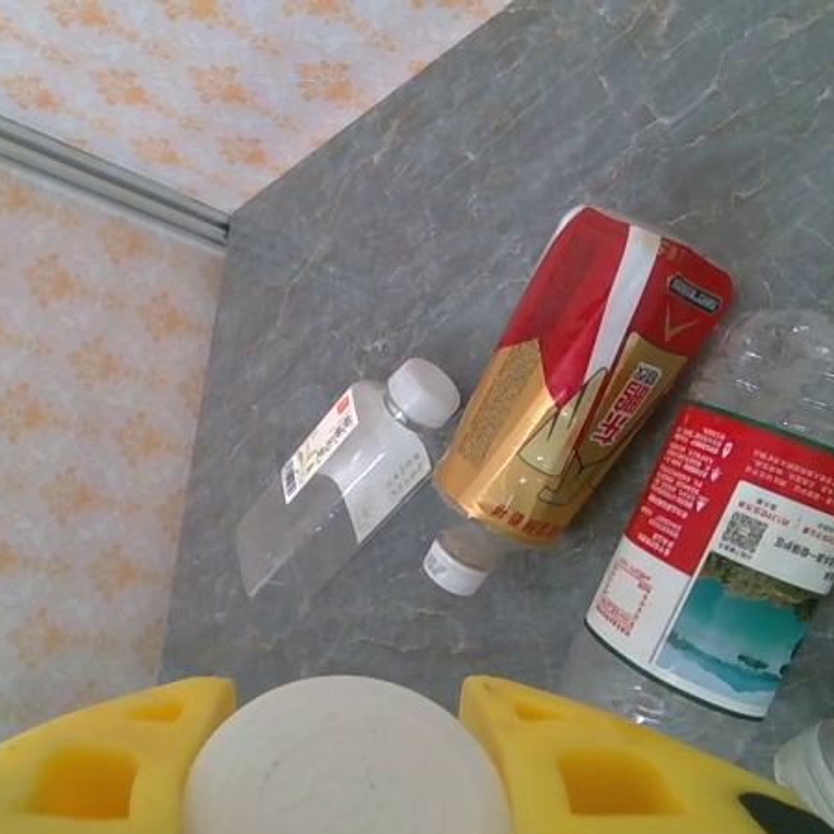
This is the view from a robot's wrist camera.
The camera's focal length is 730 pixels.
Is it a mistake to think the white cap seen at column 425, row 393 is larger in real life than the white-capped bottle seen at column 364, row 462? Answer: yes
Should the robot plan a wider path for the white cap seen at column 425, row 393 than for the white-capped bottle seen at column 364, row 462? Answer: no
